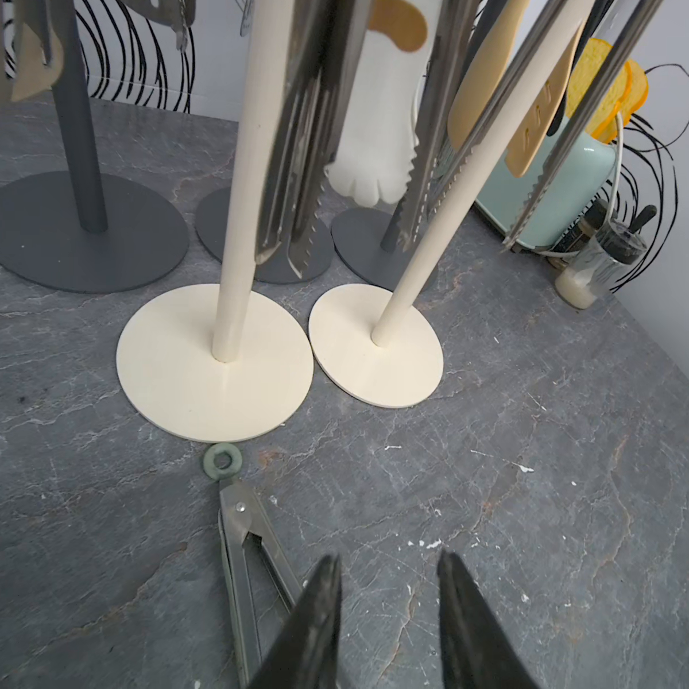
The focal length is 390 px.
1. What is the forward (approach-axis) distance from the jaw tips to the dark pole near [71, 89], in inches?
To be level with the dark pole near [71, 89], the gripper must still advance 8.9 inches.
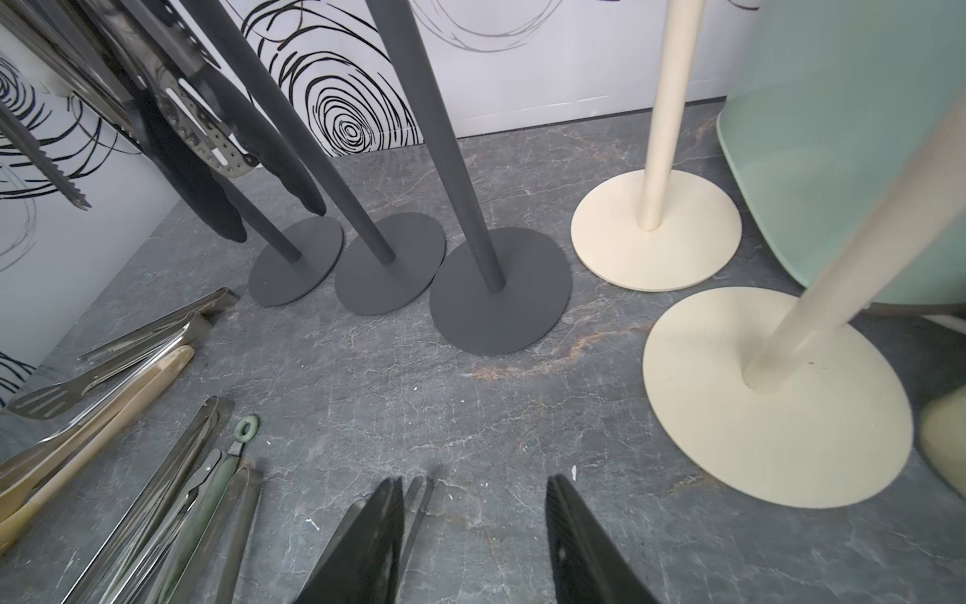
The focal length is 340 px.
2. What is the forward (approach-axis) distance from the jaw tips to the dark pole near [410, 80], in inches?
To be level with the dark pole near [410, 80], the gripper must still advance 5.8 inches.
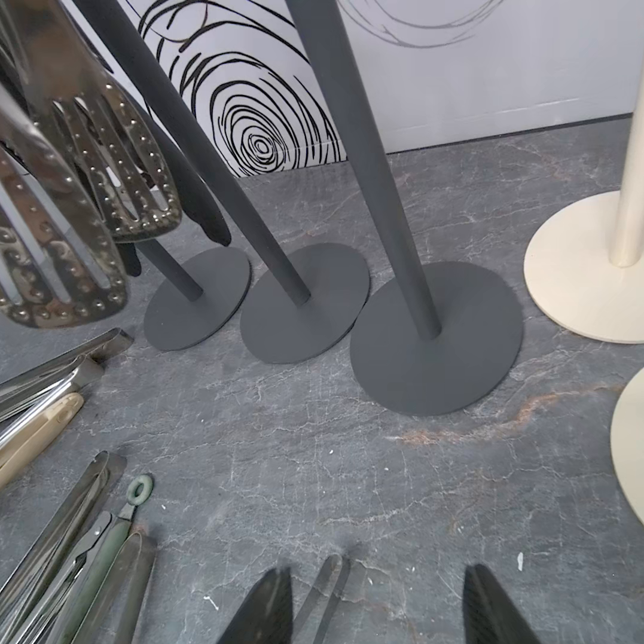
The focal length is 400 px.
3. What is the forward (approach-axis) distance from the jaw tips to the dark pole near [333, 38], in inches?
To be level with the dark pole near [333, 38], the gripper must still advance 5.6 inches.
